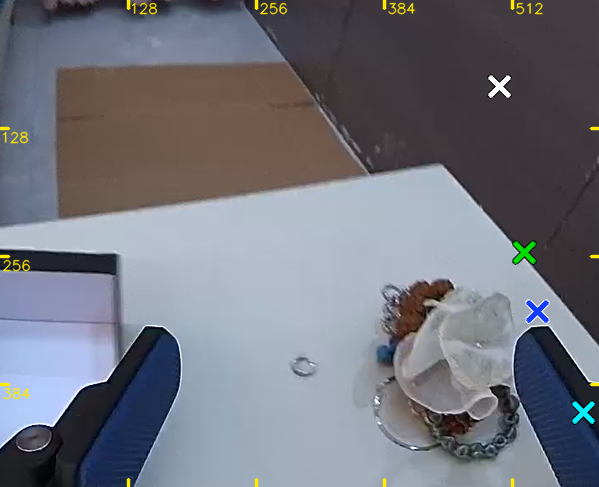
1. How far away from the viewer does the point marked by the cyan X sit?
Approx. 3.2 inches
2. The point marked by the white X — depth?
Approx. 31.7 inches
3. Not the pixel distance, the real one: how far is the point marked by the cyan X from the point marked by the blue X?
Approx. 12.1 inches
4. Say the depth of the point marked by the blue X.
Approx. 14.2 inches
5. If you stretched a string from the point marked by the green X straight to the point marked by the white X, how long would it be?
Approx. 11.4 inches
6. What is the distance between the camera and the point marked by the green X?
Approx. 32.2 inches
